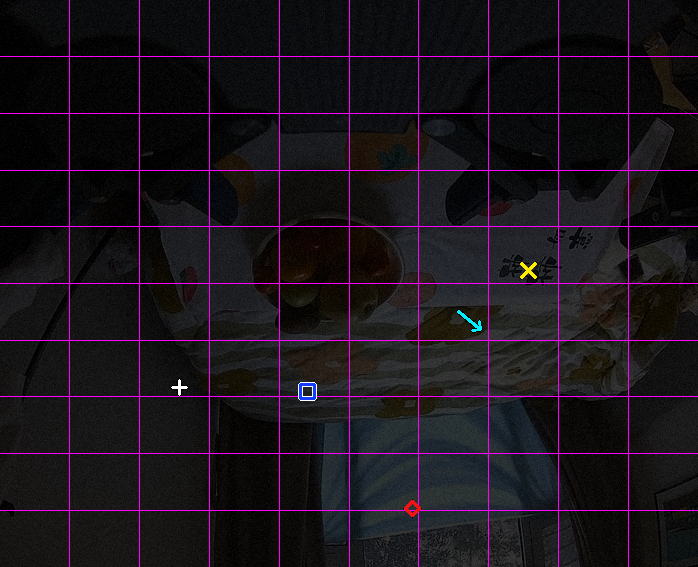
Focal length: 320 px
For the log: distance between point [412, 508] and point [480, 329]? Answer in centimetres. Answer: 106.5cm
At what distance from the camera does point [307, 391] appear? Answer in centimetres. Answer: 118.4cm
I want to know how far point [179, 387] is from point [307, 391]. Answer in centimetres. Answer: 52.7cm
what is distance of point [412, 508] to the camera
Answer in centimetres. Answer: 137.7cm
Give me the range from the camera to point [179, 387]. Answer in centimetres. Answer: 116.6cm
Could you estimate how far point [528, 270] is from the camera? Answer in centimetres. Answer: 48.7cm
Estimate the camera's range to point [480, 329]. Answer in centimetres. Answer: 95.5cm
